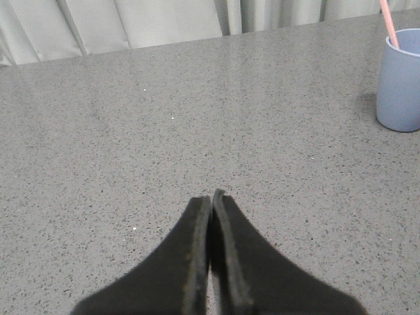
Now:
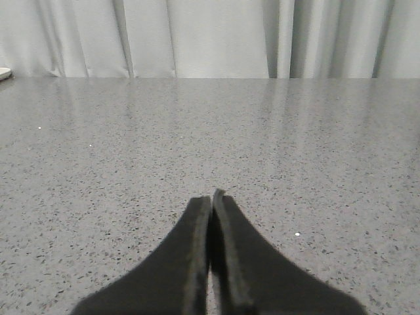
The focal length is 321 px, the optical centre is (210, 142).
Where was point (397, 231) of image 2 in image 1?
[328, 213]
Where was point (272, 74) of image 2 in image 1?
[225, 31]
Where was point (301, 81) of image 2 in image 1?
[253, 36]
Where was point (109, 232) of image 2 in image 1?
[113, 255]
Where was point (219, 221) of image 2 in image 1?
on the gripper
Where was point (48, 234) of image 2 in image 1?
[65, 266]
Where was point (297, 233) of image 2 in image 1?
hidden
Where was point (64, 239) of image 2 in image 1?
[79, 269]
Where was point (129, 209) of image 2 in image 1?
[123, 229]
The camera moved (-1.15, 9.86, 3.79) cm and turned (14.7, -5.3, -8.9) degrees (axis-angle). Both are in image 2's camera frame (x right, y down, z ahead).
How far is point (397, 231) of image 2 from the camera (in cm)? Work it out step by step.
Match in image 1: (328, 213)
Lens distortion: small
Corrected for the turn = (328, 213) rotated by (-14.7, 5.3, 8.9) degrees = (357, 335)
Parallax in y = 335 − 231 = 104 px
Pixels from centre = 335 − 142 = 193 px
Depth = (focal length × move down − pixels from centre × move ahead) / parallax = (321 × 9.86 − 193 × 3.79) / 104 = (3165.06 − 731.47) / 104 = 2433.59 / 104 = 23.4 cm
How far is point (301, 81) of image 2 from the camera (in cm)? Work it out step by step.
Match in image 1: (253, 36)
Lens distortion: small
Corrected for the turn = (253, 36) rotated by (-14.7, 5.3, 8.9) degrees = (290, 130)
Parallax in y = 130 − 81 = 49 px
Pixels from centre = 130 − 142 = -12 px
Depth = (focal length × move down − pixels from centre × move ahead) / parallax = (321 × 9.86 − (-12) × 3.79) / 49 = (3165.06 − (-45.48)) / 49 = 3210.54 / 49 = 65.5 cm
